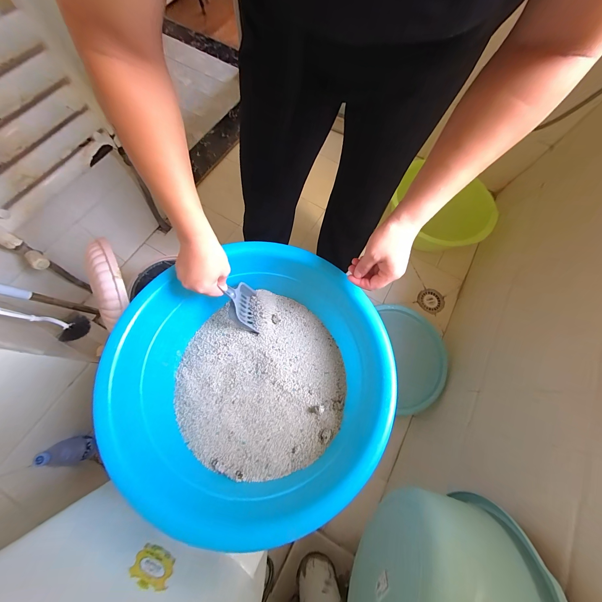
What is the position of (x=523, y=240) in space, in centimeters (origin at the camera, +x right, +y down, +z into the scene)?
(80.1, -21.8, 92.4)

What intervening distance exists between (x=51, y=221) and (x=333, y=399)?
92.4 centimetres

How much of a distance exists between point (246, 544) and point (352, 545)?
737mm

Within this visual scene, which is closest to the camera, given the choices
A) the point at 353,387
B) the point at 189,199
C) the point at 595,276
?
the point at 189,199

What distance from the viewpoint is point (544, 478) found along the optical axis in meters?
0.504

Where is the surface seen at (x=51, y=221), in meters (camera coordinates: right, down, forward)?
(-0.721, -0.229, 0.741)

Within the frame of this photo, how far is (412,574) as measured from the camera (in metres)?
0.386

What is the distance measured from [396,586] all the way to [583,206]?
95.2 cm

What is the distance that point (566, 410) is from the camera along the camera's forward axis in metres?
0.511

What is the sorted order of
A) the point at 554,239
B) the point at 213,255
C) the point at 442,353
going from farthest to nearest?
the point at 442,353
the point at 554,239
the point at 213,255

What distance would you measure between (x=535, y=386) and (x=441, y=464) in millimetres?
348

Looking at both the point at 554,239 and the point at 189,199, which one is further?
the point at 554,239

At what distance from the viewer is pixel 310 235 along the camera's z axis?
120.1 cm

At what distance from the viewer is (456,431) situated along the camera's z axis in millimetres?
763

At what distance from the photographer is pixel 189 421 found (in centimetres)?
48.2

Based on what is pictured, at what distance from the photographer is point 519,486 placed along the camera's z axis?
1.798 ft

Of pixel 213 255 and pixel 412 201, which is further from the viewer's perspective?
pixel 213 255

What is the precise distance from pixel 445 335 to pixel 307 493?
36.35 inches

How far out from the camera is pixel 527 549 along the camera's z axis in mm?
396

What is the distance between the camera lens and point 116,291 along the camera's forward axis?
54.2cm

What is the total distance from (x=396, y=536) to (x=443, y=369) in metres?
0.568

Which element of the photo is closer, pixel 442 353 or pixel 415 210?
pixel 415 210

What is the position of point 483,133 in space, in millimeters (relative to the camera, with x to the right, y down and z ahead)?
(202, -186, 284)
